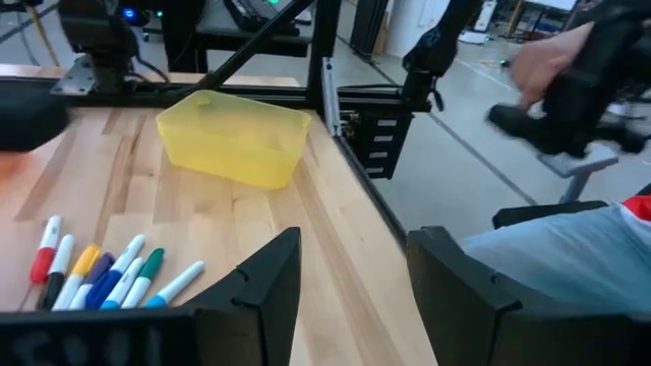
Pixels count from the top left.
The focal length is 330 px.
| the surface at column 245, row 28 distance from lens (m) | 0.890 |
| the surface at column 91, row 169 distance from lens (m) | 0.423 |
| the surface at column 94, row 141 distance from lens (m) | 0.474 |
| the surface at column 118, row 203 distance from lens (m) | 0.383 |
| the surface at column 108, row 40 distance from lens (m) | 0.489 |
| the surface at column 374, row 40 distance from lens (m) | 3.720 |
